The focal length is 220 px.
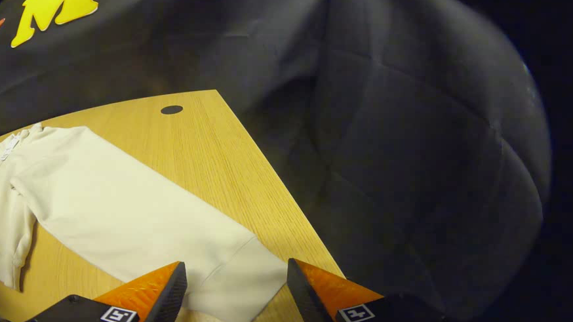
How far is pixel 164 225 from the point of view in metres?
0.18

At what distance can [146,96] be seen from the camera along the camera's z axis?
498mm

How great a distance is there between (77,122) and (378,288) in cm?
107.7

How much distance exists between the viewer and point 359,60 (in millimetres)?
509

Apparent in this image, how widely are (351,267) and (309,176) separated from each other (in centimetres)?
40.6

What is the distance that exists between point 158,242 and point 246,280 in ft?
0.30

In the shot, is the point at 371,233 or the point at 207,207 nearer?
the point at 207,207

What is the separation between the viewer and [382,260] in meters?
0.54

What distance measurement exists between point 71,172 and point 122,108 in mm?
304

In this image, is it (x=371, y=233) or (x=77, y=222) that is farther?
(x=371, y=233)

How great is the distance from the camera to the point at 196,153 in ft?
0.94

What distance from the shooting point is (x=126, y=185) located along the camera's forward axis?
206 mm

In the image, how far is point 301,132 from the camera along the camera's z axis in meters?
0.76

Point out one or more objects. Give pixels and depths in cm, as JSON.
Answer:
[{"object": "cream long-sleeved garment", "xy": [112, 211], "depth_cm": 16.8}, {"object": "wooden table", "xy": [210, 152], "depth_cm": 29.7}]

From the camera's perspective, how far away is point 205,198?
219 millimetres

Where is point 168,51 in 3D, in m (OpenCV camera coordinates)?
(-0.303, -0.358, 0.448)

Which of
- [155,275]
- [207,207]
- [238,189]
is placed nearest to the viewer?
[155,275]

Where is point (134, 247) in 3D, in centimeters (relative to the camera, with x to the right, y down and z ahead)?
(-13.9, 9.4, 14.5)
